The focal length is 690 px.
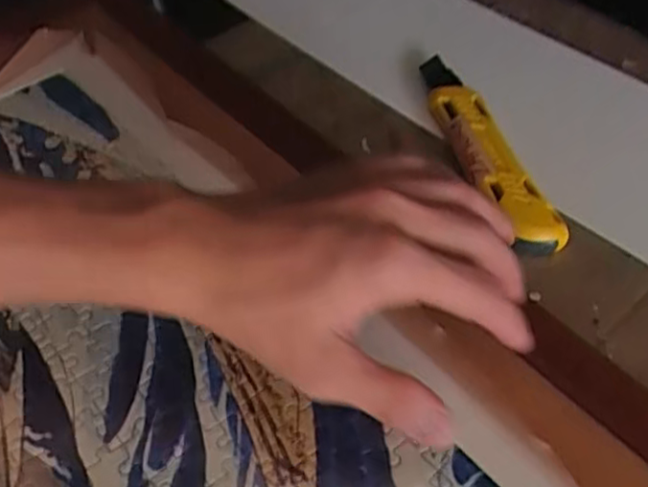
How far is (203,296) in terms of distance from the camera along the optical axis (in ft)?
0.785

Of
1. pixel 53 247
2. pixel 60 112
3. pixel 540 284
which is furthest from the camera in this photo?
pixel 60 112

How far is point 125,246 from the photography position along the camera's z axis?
24.5cm

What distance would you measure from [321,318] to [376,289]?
0.022 meters

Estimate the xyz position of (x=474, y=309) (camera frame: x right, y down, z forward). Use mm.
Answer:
(56, 24, 258)

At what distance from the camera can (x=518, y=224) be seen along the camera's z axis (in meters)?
0.369

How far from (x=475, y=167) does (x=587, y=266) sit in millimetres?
81

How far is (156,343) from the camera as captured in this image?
0.326 m

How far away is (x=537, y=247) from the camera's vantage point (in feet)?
1.224

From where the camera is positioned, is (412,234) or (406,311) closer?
(412,234)

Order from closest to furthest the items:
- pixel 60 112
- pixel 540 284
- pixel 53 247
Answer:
pixel 53 247
pixel 540 284
pixel 60 112

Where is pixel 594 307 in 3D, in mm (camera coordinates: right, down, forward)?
(136, 32, 349)

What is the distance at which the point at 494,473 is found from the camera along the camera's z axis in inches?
11.16

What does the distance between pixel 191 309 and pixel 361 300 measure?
0.198ft

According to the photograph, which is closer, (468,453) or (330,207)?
(330,207)

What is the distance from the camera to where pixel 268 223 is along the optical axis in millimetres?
250

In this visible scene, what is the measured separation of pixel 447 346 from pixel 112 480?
0.502 ft

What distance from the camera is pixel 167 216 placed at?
0.816ft

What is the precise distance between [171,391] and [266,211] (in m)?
0.108

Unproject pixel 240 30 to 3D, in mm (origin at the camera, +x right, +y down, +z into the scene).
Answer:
(-59, -149, 485)

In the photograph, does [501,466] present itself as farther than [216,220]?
Yes

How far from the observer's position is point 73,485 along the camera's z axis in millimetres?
283

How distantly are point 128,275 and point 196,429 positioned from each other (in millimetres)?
91
